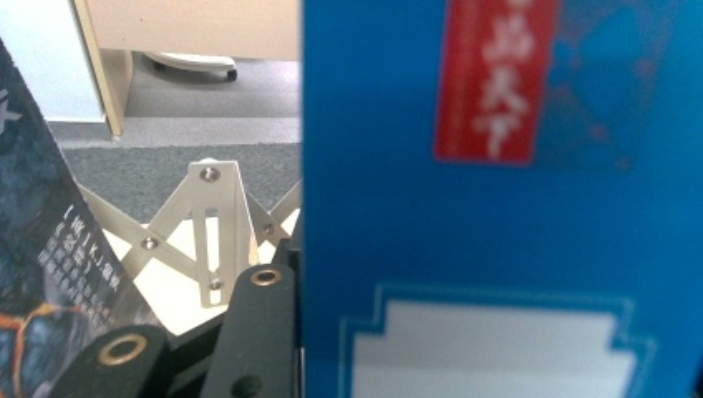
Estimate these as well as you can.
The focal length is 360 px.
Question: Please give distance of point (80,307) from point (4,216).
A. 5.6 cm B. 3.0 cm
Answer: A. 5.6 cm

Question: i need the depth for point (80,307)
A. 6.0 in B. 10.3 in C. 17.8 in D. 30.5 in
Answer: A. 6.0 in

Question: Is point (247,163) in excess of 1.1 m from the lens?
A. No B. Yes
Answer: B. Yes

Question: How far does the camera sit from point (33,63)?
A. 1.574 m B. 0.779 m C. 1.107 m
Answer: C. 1.107 m

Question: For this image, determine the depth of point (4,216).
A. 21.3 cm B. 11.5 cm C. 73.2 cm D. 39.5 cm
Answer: B. 11.5 cm

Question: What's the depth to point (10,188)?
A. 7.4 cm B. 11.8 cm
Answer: B. 11.8 cm

